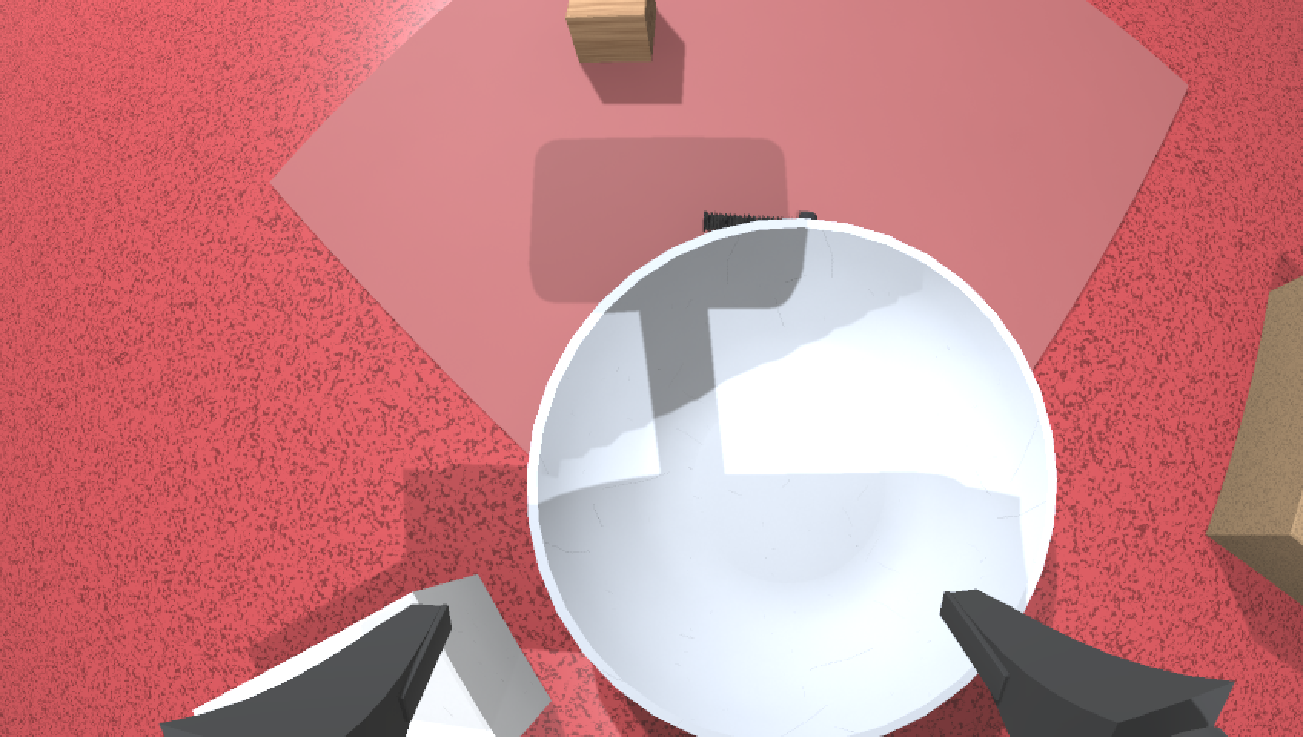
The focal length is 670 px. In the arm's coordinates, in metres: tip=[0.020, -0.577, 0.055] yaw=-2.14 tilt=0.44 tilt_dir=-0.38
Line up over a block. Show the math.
Block: at (463, 680)
Going straight down, the gripper lands at: (706, 578)
Error right in the image ≈ -0.064 m
Error up in the image ≈ -0.024 m
Image right, in the arm's axes = (cos(yaw), sin(yaw)) = (cos(-2.14), sin(-2.14)) = (-0.539, -0.842)
Image up, in the arm's axes = (-sin(yaw), cos(yaw)) = (0.842, -0.539)
Move = error right · image right + error up · image up = -0.064 · (-0.539, -0.842) + (-0.024) · (0.842, -0.539) = (0.014, 0.067) m
Goal = tip + move = (0.020, -0.577) + (0.014, 0.067) = (0.034, -0.510) m
Distance to move = √(0.014² + 0.067²) = 0.068 m
Lined up already (within 0.02 m)? 0.068 ≥ 0.02, so no
